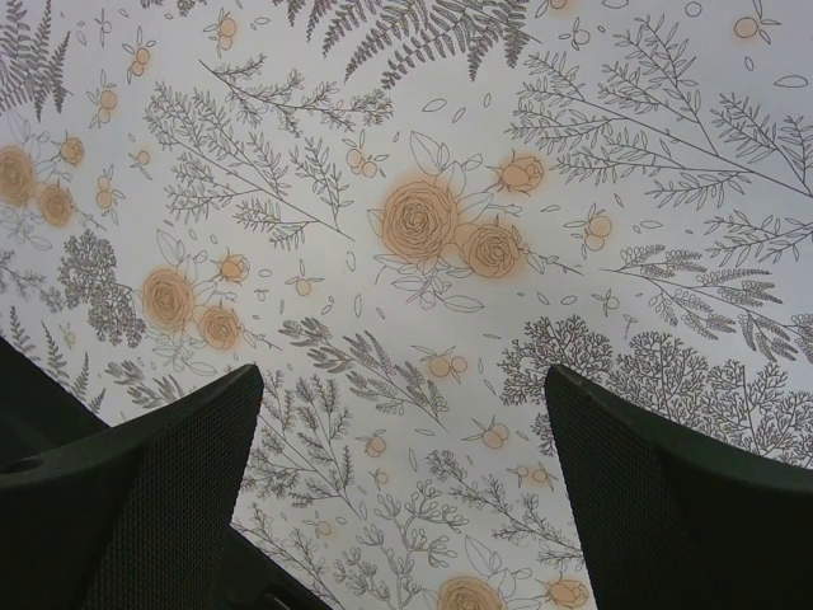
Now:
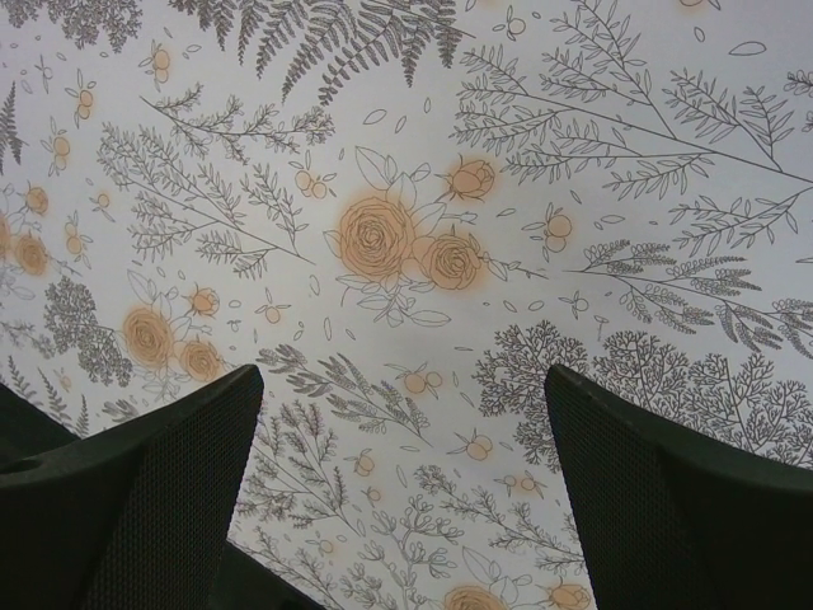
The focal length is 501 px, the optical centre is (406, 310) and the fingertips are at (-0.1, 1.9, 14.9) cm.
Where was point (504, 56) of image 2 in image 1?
[567, 63]
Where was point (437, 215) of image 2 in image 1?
[483, 204]
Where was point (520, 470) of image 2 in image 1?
[533, 461]
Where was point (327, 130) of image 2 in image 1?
[385, 112]
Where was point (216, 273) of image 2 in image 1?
[250, 241]
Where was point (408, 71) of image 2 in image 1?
[472, 66]
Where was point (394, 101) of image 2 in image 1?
[455, 92]
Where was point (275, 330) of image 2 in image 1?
[303, 302]
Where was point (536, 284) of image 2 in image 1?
[571, 279]
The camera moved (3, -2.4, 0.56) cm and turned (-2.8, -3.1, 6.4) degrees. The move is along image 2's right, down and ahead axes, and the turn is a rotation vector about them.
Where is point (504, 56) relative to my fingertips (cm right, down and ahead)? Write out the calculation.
Same point in image 1: (567, 63)
Lens distortion: small
Corrected for the turn = (567, 63) rotated by (2.8, 3.1, -6.4) degrees = (571, 8)
Shift in x = 571 − 504 = 67 px
Pixels from centre = 571 − 406 = 165 px
Depth = (focal length × move right − pixels from centre × move ahead) ÷ shift = (501 × 3 − 165 × 0.56) ÷ 67 = (1503 − 92.4) ÷ 67 = 1410.6 ÷ 67 = 21.1 cm
Right of the camera ≈ 4.2 cm
Down from the camera ≈ -10.9 cm
From the fingertips = (right, down, depth) − fingertips = (4.2, -10.9, 21.1) − (-0.1, 1.9, 14.9) = (4.3, -12.8, 6.2) cm
If I closed now, would that point be between the fingertips? no
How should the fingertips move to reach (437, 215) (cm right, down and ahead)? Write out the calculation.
Same point in image 1: (483, 204)
Lens distortion: small
Corrected for the turn = (483, 204) rotated by (2.8, 3.1, -6.4) degrees = (498, 167)
Shift in x = 498 − 437 = 61 px
Pixels from centre = 498 − 406 = 92 px
Depth = (focal length × move right − pixels from centre × move ahead) ÷ shift = (501 × 3 − 92 × 0.56) ÷ 61 = (1503 − 51.52) ÷ 61 = 1451.48 ÷ 61 = 23.8 cm
Right of the camera = (x − centre x) × depth ÷ focal length = (437 − 406) × 23.8 ÷ 501 = 1.5 cm
Down from the camera = (y − centre y) × depth ÷ focal length = (215 − 310) × 23.8 ÷ 501 = -4.5 cm
From the fingertips = (right, down, depth) − fingertips = (1.5, -4.5, 23.8) − (-0.1, 1.9, 14.9) = (1.6, -6.4, 8.9) cm
If I closed now, would that point be between the fingertips? no
